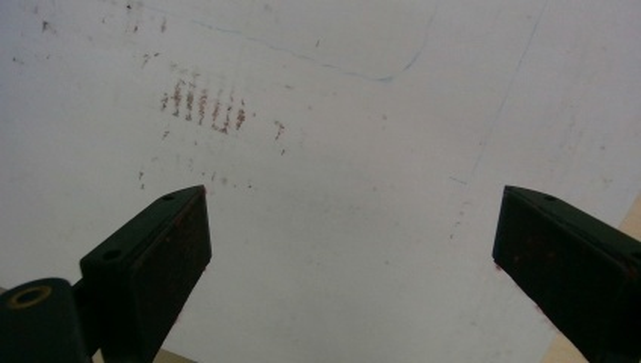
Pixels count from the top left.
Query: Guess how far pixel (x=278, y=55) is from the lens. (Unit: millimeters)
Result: around 259mm
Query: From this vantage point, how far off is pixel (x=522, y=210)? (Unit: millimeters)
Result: around 82mm
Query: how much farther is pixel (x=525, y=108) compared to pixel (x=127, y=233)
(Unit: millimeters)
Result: around 178mm
